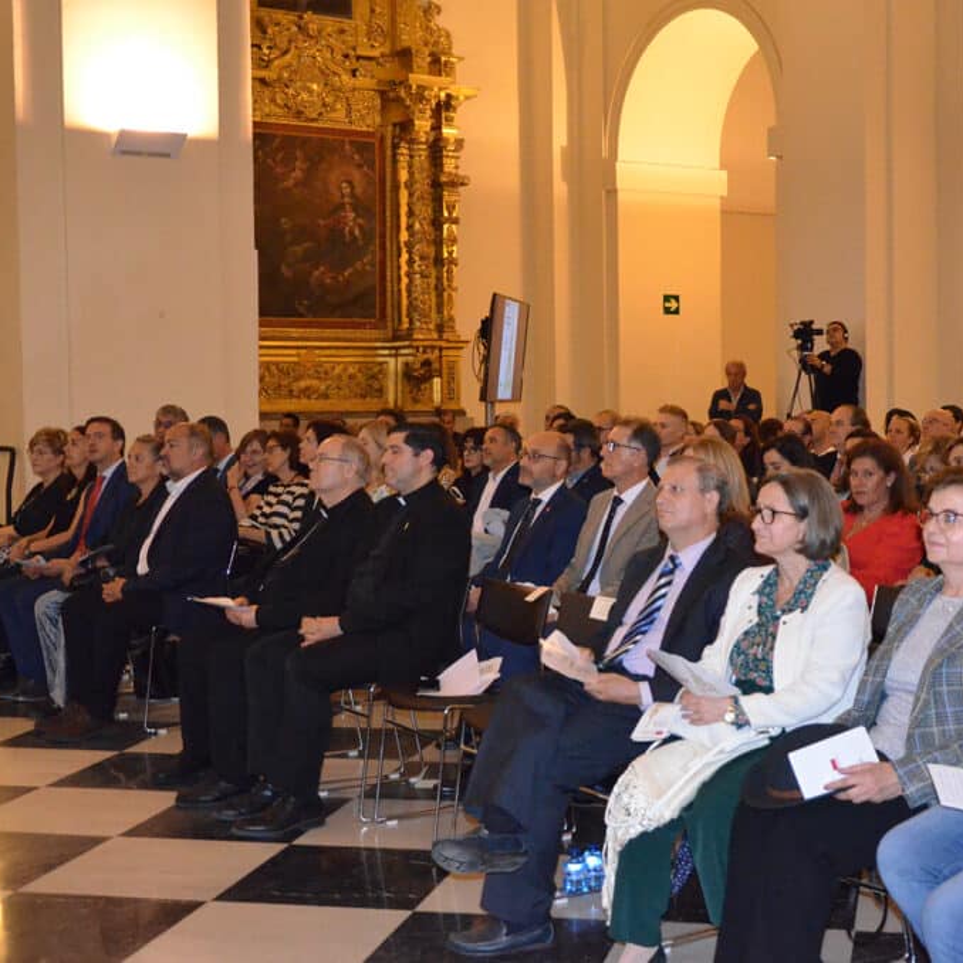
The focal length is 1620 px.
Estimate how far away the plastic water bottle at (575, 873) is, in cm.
493.4
